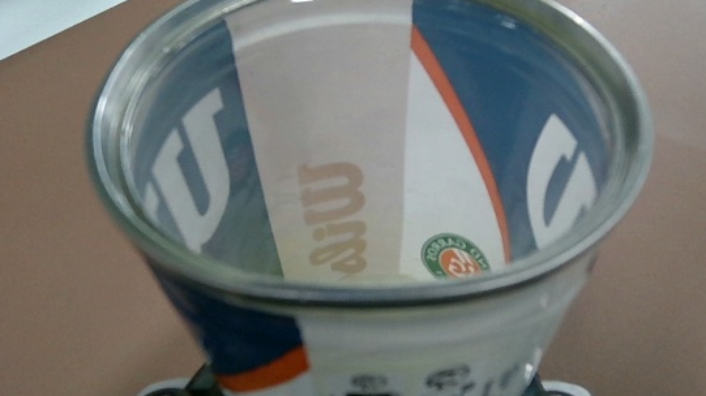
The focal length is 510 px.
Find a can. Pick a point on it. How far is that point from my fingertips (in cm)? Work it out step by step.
Where the fingertips would meet: at (374, 365), depth ≈ 16.4 cm
Can: at (376, 378), depth ≈ 8.0 cm
Forward = object depth - fingertip depth = 8.0 - 16.4 = -8.4 cm
Right of the fingertips ≈ 0.6 cm
Down from the fingertips ≈ -3.0 cm
Total distance = sqrt(forward^2 + right^2 + down^2) = sqrt((-8.4)^2 + 0.6^2 + (-3.0)^2) = 8.9 cm
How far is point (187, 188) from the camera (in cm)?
12.1
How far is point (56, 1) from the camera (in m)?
0.496
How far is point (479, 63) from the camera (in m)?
0.137
